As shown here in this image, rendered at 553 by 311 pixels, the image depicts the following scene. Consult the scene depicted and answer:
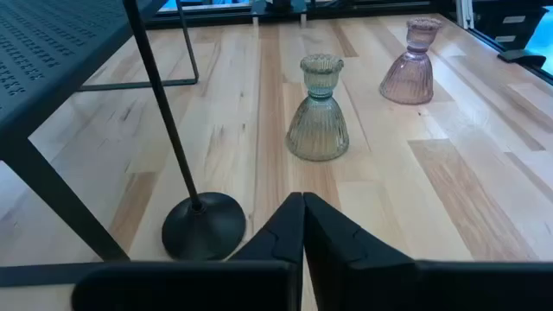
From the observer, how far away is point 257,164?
0.303m

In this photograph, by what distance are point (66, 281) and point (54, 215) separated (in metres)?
0.080

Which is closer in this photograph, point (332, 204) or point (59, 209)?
point (59, 209)

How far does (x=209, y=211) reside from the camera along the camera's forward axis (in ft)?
0.772

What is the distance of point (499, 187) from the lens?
26.3 cm

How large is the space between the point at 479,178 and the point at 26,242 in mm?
424

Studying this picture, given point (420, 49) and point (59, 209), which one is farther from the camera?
point (420, 49)

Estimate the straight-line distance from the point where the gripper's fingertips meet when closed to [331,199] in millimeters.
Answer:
158

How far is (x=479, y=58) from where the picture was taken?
0.467 m

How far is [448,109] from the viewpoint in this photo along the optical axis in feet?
1.185

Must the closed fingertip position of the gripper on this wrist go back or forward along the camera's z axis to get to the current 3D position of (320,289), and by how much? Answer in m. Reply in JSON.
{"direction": "back", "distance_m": 0.031}

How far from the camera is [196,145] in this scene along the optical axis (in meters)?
0.331

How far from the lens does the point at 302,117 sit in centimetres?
29.5

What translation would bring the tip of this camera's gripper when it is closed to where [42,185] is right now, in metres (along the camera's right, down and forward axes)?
(-0.129, -0.006, 0.030)

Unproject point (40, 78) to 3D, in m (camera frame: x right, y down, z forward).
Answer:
(-0.132, -0.045, 0.153)

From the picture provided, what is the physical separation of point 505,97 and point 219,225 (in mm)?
410

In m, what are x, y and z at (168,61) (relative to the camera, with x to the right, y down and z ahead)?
(-0.206, -0.182, 0.523)

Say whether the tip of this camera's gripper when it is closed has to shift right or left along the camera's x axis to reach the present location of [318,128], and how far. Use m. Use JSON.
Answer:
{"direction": "right", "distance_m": 0.031}

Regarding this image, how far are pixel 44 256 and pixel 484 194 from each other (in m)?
0.391

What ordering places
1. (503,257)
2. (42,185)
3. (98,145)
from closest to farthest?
1. (42,185)
2. (503,257)
3. (98,145)

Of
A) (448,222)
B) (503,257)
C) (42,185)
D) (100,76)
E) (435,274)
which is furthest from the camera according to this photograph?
(100,76)

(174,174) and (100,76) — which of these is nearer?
(174,174)

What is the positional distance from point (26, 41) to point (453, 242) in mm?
360

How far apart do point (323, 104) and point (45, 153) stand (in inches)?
13.16

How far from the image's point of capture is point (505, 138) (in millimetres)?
314

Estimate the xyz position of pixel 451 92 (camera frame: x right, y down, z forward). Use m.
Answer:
(0.244, -0.093, 0.391)

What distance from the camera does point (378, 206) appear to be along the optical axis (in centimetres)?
25.4
